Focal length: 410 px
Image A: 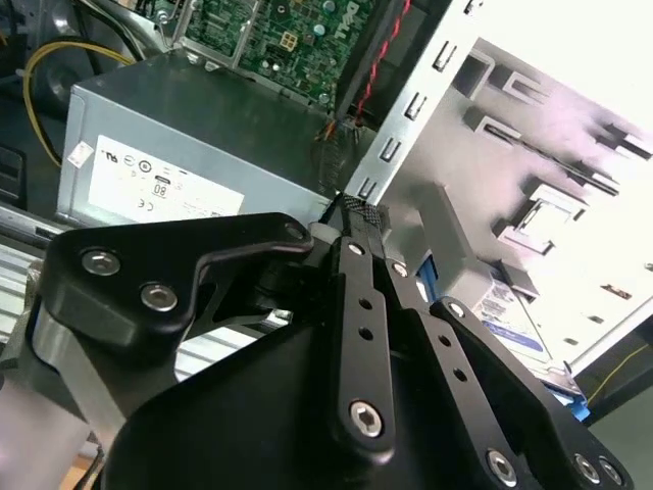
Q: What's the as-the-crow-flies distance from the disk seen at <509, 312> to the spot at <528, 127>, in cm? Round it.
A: 16
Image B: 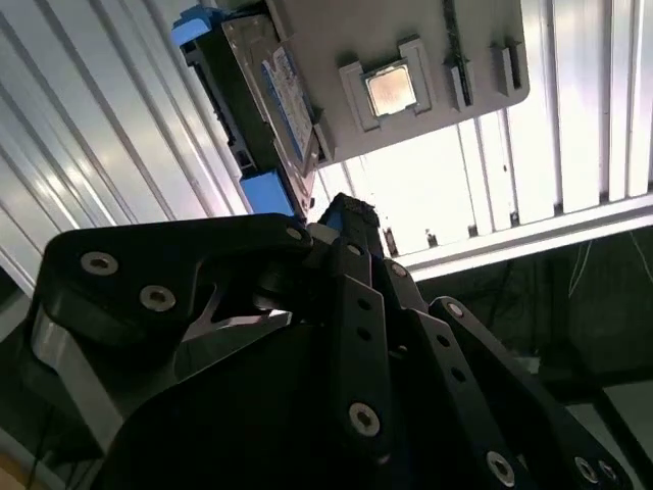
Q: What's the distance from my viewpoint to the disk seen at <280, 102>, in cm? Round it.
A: 23
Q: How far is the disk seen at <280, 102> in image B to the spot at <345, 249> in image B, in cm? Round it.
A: 14
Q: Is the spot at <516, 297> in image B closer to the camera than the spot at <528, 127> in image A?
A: No
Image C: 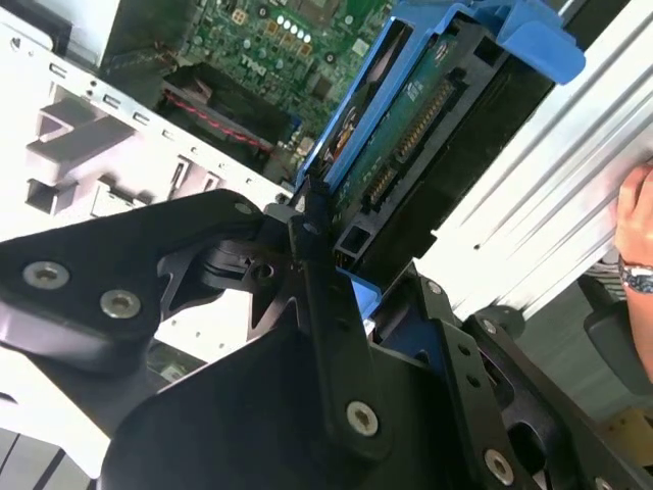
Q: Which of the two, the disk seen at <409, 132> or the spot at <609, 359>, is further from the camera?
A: spot at <609, 359>
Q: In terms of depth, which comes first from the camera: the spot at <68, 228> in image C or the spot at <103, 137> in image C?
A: spot at <68, 228> in image C
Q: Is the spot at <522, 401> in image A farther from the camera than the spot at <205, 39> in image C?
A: No
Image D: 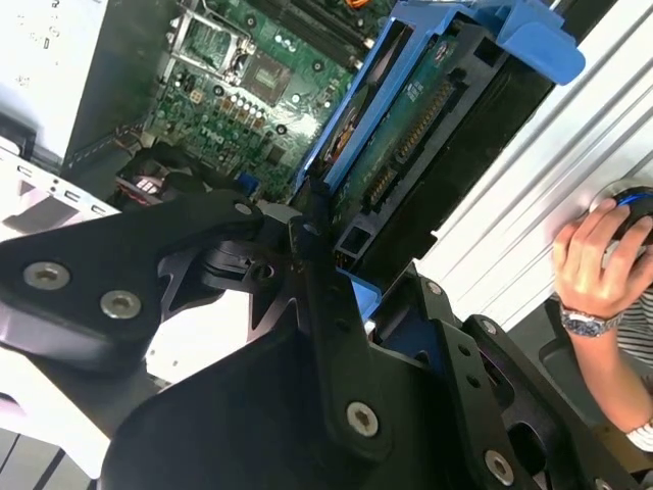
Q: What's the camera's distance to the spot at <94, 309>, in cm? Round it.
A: 7
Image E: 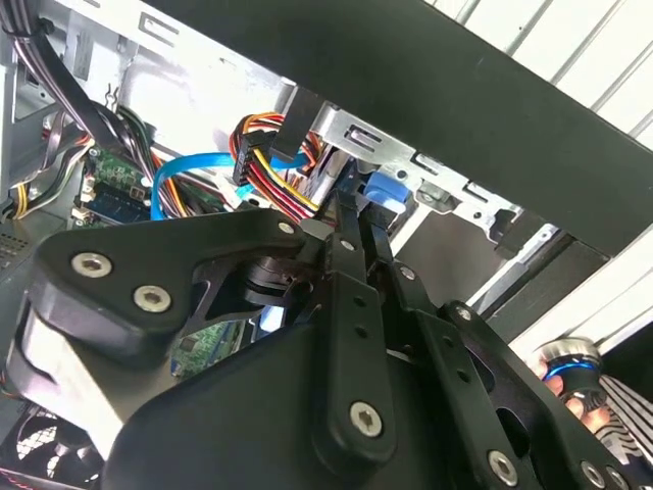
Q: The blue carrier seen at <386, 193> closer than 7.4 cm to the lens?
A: No
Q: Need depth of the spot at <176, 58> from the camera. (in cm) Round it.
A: 12
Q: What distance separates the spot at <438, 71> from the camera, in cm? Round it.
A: 12
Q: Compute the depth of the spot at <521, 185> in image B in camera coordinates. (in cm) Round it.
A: 37
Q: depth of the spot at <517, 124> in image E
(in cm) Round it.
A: 12
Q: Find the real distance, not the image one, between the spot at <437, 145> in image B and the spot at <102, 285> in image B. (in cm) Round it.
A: 32
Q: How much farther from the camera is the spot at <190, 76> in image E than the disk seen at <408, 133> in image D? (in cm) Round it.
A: 17
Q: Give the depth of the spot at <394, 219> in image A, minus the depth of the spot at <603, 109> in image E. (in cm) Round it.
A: 10
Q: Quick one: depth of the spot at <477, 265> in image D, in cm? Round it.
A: 53
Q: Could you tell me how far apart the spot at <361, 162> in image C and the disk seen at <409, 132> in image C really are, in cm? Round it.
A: 3
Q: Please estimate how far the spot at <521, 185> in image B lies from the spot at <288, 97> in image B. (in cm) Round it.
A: 24
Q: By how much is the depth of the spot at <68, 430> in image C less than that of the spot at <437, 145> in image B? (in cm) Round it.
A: 29
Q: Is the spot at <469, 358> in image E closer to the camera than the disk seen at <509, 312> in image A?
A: Yes
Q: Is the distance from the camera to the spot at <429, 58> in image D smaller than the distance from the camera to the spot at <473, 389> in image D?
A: No
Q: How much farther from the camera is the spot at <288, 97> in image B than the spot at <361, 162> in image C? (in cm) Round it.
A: 11
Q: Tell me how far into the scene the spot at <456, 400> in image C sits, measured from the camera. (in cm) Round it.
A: 8
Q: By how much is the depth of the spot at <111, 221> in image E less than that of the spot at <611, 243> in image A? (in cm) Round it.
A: 10
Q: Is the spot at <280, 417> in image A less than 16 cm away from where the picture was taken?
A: Yes
